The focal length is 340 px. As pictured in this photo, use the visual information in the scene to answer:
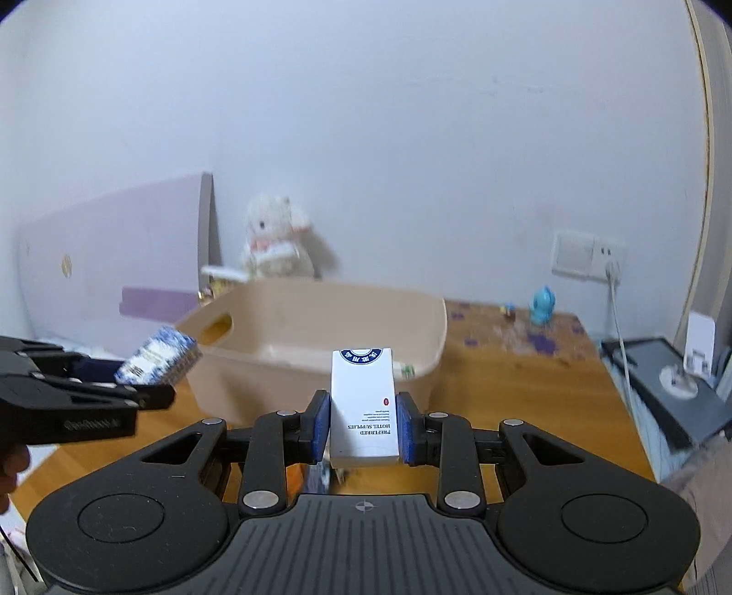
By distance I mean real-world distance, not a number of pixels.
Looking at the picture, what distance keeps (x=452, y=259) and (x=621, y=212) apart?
0.398 meters

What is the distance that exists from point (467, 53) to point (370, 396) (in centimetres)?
69.1

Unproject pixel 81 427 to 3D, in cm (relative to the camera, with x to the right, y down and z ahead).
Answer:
(-14.1, 5.3, 12.0)

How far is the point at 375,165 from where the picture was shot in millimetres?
651

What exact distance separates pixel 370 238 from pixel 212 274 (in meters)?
0.337

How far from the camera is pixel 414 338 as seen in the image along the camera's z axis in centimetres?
47.3

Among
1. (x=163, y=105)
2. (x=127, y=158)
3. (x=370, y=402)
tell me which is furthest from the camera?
(x=127, y=158)

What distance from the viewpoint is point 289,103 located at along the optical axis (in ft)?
2.068

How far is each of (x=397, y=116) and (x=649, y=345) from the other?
74.0 cm

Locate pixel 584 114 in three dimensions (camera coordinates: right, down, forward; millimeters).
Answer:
(438, -413, 483)

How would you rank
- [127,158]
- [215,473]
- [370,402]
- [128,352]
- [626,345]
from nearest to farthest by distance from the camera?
1. [215,473]
2. [370,402]
3. [626,345]
4. [127,158]
5. [128,352]

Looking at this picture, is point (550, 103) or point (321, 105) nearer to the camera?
point (550, 103)

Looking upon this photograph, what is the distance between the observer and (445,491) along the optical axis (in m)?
0.061

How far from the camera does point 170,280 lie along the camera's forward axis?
798mm

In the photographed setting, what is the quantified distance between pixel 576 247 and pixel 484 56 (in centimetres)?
43.4

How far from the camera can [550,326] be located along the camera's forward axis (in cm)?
61.3

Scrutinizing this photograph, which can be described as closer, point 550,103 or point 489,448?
point 489,448

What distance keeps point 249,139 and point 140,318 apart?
1.996 feet

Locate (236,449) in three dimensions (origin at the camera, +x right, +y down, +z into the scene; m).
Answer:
(-0.036, 0.036, 0.086)

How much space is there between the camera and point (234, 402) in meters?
0.344

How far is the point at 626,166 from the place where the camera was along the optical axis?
498 mm

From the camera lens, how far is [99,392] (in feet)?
0.475

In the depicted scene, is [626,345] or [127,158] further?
[127,158]
